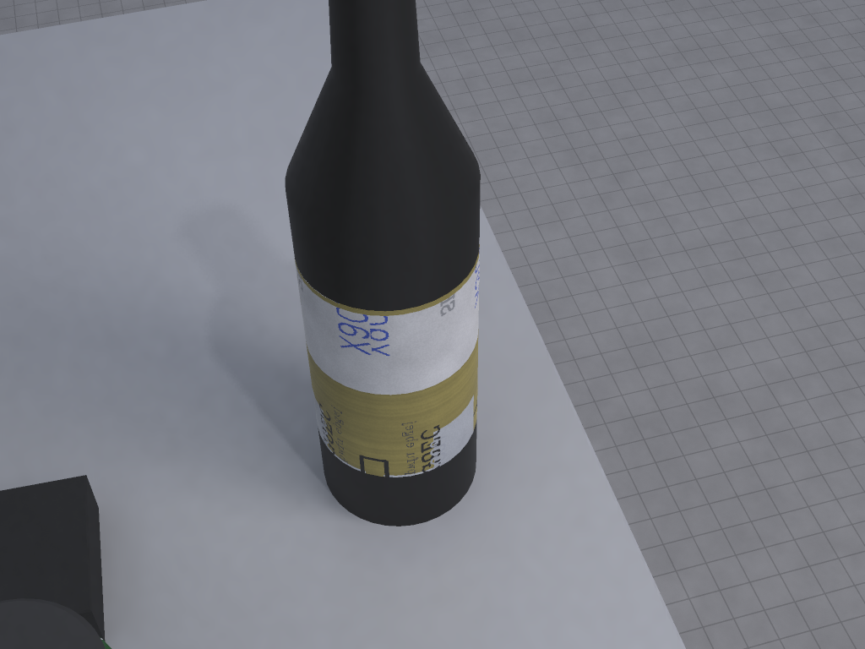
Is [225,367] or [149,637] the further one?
[225,367]

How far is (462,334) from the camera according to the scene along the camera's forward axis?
0.520 meters

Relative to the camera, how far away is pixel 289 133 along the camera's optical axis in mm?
800

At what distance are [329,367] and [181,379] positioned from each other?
163 mm

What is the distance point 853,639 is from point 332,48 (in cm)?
109.7

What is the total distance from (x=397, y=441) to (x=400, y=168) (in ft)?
0.478

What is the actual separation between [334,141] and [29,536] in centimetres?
24.5

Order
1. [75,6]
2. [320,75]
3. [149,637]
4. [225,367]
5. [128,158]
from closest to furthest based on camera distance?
[149,637] → [225,367] → [128,158] → [320,75] → [75,6]

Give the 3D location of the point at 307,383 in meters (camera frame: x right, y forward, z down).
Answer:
(-0.066, 0.659, 0.031)

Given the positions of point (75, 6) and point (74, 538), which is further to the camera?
point (75, 6)

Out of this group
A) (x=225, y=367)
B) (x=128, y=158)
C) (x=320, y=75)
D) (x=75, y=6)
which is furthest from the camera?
(x=75, y=6)

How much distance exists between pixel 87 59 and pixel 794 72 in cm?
141.9

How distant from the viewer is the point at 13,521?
1.864ft

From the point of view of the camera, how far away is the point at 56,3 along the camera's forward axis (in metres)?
2.167

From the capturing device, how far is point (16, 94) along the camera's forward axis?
2.733 ft

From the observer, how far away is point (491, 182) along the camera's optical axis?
6.001 ft

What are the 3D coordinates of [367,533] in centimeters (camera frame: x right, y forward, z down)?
(-3.1, 59.5, 9.9)

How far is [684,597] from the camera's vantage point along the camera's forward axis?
1361 mm

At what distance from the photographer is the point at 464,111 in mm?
1943

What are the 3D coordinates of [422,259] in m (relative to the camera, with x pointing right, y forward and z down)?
(-0.004, 0.471, -0.024)

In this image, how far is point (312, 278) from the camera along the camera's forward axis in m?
0.492

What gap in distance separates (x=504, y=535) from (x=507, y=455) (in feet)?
0.155
